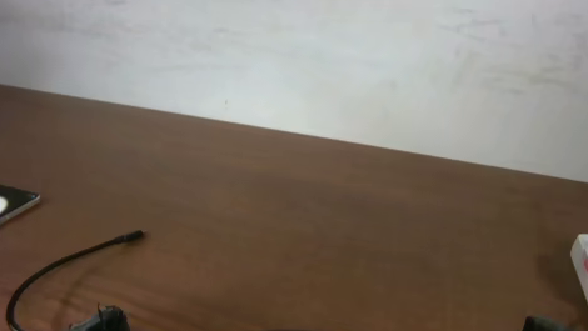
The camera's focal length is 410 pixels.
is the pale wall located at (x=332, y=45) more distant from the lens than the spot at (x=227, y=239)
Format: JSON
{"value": true}
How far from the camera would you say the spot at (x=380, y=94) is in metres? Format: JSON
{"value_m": 0.595}
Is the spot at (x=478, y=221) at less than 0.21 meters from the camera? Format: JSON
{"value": false}
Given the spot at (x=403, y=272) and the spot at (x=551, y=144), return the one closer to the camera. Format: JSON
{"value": "spot at (x=403, y=272)"}
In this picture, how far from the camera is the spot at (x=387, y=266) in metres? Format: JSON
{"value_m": 0.378}
